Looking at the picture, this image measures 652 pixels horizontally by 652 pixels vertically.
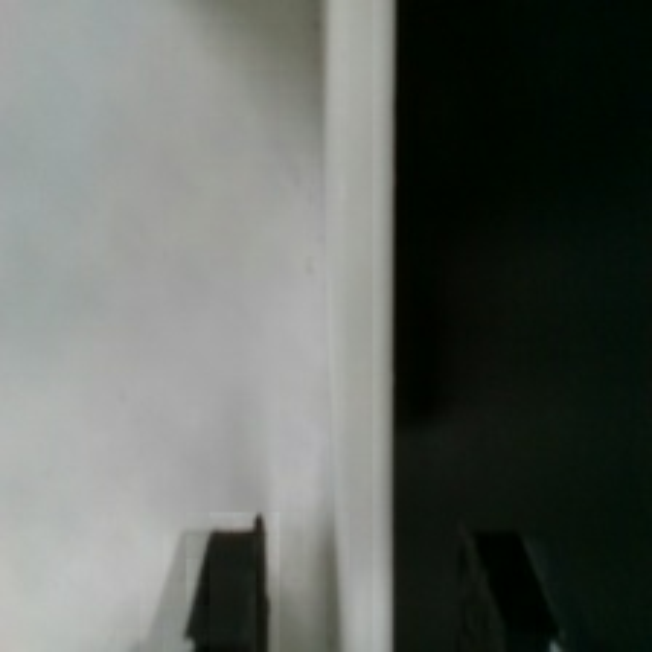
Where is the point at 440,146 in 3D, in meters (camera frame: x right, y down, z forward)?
(0.021, -0.019, 0.088)

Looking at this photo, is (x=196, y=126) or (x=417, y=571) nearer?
(x=196, y=126)

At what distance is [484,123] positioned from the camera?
8.8 cm

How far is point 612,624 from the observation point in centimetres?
11.8

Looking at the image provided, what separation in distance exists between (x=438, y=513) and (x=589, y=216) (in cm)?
4.7

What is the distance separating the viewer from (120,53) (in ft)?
0.254

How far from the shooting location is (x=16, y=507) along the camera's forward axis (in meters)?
0.091

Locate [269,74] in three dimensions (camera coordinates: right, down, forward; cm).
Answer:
(-1.1, -2.4, 8.1)

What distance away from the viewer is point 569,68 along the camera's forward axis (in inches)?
3.47

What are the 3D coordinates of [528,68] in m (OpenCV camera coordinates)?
(0.037, -0.027, 0.087)

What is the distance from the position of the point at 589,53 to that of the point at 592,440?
4.8 centimetres

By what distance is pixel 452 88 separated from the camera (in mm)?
86

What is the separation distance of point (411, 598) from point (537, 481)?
32 mm

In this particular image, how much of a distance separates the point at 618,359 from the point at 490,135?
0.043 metres

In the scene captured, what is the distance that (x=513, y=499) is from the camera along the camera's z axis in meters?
0.106

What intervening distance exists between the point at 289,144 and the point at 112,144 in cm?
3.1

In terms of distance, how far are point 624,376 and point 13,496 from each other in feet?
0.423

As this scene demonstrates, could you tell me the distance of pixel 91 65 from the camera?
7.7 cm

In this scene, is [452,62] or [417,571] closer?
[452,62]

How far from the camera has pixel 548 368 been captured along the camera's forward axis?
100 mm
